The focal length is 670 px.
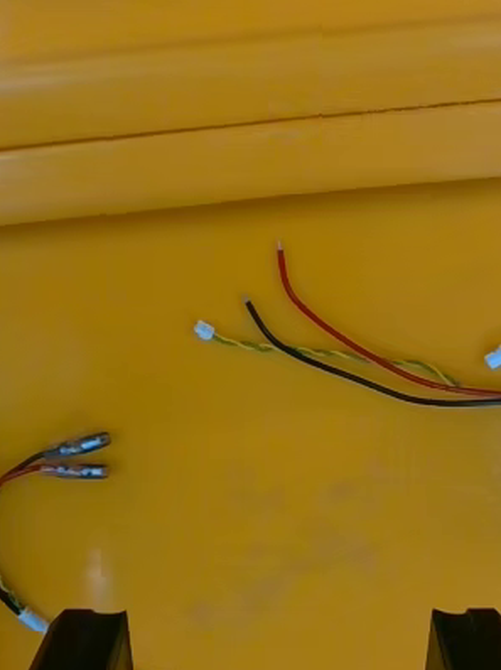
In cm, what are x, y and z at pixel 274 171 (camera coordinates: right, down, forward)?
(0.5, -3.3, 13.4)

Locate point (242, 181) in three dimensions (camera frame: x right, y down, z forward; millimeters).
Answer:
(-2, -31, 135)

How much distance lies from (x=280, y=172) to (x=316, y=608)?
182mm

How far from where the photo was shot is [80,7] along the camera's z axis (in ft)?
0.595

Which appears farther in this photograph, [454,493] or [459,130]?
[454,493]

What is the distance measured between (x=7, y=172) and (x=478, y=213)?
0.135m

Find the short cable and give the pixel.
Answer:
[34, 621]

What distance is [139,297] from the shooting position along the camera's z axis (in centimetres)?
21.1

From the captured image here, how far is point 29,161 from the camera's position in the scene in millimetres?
134

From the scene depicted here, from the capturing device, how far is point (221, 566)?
24.7 centimetres

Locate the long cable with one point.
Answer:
(447, 382)

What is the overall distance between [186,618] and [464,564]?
0.106m

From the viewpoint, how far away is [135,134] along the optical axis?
0.132 metres

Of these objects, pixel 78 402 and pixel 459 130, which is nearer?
pixel 459 130

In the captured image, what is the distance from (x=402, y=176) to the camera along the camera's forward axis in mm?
133

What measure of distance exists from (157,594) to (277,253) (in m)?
0.137

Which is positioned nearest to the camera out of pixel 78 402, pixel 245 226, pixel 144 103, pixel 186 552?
pixel 144 103

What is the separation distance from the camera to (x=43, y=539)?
0.245 metres

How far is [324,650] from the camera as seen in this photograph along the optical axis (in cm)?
26.0
